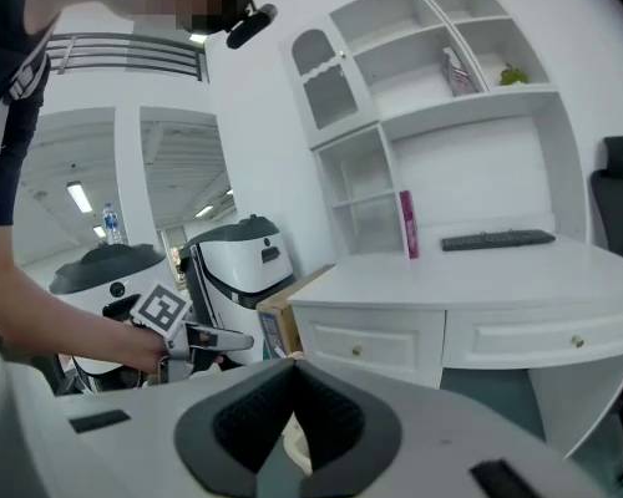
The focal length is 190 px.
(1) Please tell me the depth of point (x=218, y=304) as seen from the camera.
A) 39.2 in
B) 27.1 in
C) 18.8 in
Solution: A) 39.2 in
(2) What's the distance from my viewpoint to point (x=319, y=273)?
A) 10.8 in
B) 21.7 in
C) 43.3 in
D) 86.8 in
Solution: C) 43.3 in
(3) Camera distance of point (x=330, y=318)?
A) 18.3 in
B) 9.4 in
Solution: A) 18.3 in
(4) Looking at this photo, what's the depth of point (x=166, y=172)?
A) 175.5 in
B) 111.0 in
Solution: B) 111.0 in
